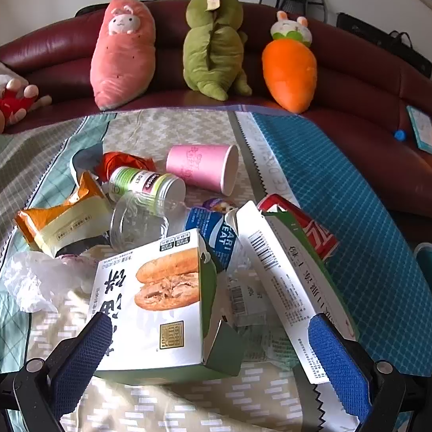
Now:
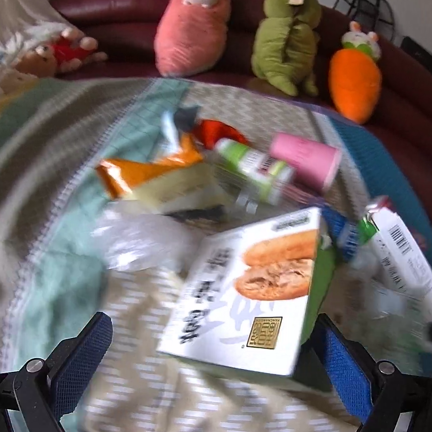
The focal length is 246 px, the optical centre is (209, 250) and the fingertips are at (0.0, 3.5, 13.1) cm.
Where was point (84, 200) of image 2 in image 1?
[20, 246]
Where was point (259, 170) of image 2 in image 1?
[143, 190]
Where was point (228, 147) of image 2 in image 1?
[119, 175]
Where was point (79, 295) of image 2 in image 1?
[16, 322]
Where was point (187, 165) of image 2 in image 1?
[77, 203]
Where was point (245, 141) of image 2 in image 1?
[144, 163]
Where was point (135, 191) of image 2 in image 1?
[41, 233]
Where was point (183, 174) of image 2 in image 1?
[73, 212]
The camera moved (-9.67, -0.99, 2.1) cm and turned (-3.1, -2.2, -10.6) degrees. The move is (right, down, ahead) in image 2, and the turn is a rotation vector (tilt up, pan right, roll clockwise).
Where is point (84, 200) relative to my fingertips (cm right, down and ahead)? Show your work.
Match in image 1: (20, 246)
Lens distortion: too large to triangulate
Estimated depth ≈ 23.0 cm
Right of the camera ≈ -13.1 cm
Down from the camera ≈ -5.2 cm
Offset = (right, down, depth) - fingertips = (-13.1, -5.2, 23.0) - (0.0, 3.5, 13.1) = (-13.1, -8.7, 9.9) cm
Is that point where the fingertips would close? no
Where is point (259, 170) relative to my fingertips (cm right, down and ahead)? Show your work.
Match in image 1: (143, 190)
Lens distortion: small
Without the rotation = (143, 190) rotated by (3.1, 2.2, 10.6) degrees = (165, 166)
Shift in x = 165 - 259 = -94 px
Pixels from centre = 165 - 209 = -44 px
Depth = (focal length × move right - pixels from centre × move ahead) / shift = (246 × (-9.67) - (-44) × 2.1) / (-94) = (-2378.82 - (-92.4)) / (-94) = -2286.42 / (-94) = 24.3 cm
Right of the camera ≈ 5.2 cm
Down from the camera ≈ -8.4 cm
Offset = (right, down, depth) - fingertips = (5.2, -8.4, 24.3) - (0.0, 3.5, 13.1) = (5.2, -11.9, 11.2) cm
Is that point where the fingertips would close? no
